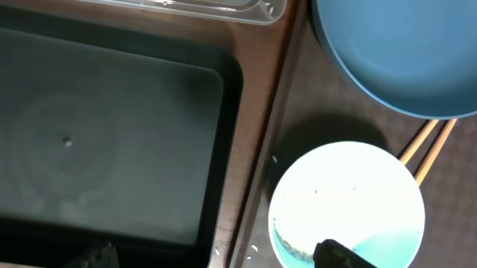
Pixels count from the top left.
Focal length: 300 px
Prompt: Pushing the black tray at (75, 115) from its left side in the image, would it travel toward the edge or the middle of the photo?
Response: the middle

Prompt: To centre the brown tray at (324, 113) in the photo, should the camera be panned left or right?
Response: right

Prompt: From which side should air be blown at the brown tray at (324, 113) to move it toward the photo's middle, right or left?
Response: right

